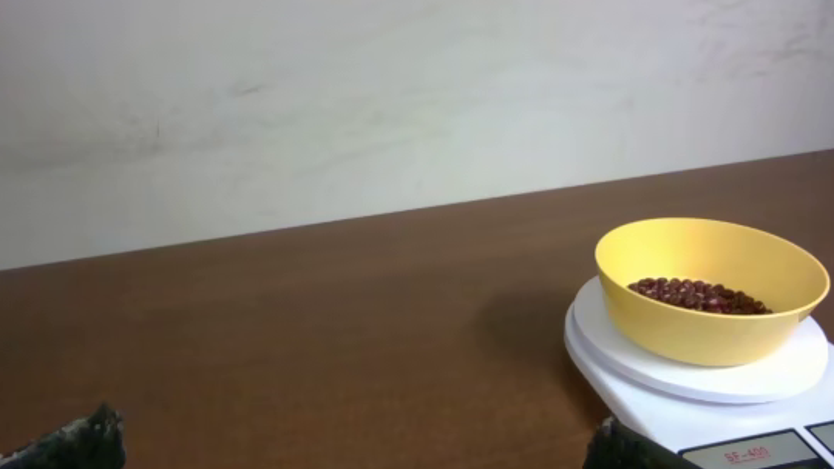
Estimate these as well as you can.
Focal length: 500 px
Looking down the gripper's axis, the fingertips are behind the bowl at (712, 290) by 22.8 cm.
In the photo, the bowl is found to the right of the gripper.
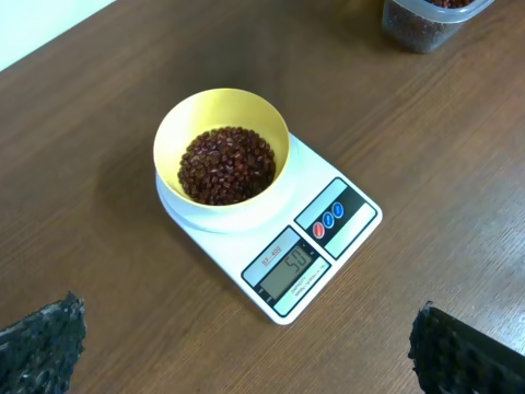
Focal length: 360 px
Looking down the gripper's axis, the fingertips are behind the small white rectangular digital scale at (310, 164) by 27.6 cm.
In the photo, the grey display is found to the right of the gripper.
